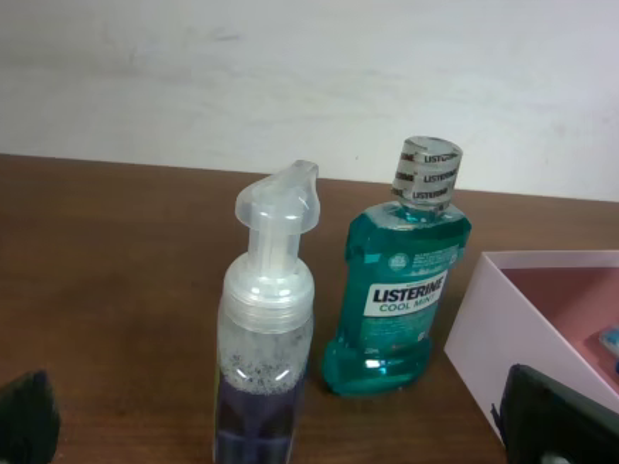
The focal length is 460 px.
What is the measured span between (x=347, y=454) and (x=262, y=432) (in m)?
0.085

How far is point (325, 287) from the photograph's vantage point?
0.418m

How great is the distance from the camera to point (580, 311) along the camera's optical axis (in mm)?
350

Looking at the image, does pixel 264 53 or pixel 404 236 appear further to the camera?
pixel 264 53

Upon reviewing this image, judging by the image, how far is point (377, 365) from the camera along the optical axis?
301 millimetres

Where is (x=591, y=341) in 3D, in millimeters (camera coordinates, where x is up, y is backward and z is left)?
(-86, -371, -221)

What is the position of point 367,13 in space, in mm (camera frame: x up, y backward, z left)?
(254, -535, -67)

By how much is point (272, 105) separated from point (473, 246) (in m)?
0.294

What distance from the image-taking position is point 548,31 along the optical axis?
22.17 inches

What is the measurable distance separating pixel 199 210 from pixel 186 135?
0.128 meters

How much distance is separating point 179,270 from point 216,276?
0.035 metres

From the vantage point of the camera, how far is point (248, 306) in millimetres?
192

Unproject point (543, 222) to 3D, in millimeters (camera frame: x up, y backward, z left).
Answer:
(12, -596, -294)

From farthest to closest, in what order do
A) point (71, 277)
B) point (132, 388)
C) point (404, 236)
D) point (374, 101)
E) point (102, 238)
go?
point (374, 101)
point (102, 238)
point (71, 277)
point (132, 388)
point (404, 236)

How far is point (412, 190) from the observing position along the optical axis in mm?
243

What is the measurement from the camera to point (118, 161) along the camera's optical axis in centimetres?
59.8

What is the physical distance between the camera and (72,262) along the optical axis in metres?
0.403

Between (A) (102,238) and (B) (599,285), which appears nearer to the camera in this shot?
(B) (599,285)

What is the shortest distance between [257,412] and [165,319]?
173 millimetres

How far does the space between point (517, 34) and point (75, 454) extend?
2.005 ft

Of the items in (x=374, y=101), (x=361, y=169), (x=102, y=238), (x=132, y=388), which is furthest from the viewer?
(x=361, y=169)

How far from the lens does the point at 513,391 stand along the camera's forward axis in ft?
0.305

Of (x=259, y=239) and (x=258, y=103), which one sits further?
(x=258, y=103)
